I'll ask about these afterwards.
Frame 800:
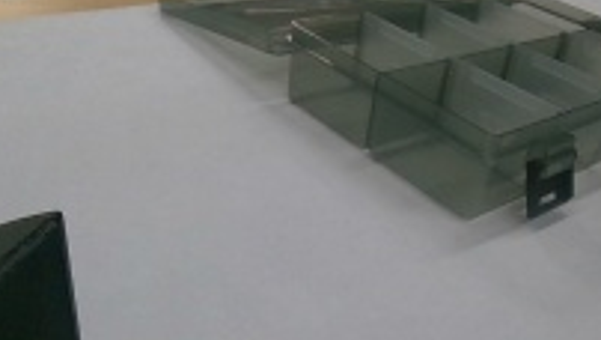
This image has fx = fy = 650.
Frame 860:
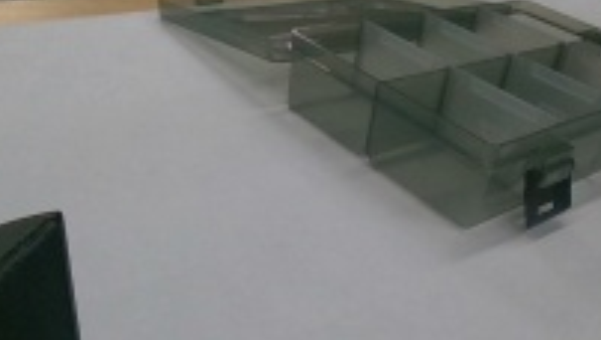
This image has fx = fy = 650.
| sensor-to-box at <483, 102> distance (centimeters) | 30.0 |
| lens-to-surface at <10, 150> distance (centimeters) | 28.0 |
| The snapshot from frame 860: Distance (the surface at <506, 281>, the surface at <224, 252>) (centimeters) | 10.7 |
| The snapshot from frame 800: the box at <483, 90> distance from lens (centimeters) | 29.5 |
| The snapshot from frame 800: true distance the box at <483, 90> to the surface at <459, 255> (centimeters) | 8.7 |
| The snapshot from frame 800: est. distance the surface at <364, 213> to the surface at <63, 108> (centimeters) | 15.2 |
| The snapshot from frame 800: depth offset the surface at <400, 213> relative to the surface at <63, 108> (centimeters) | -4.5 |
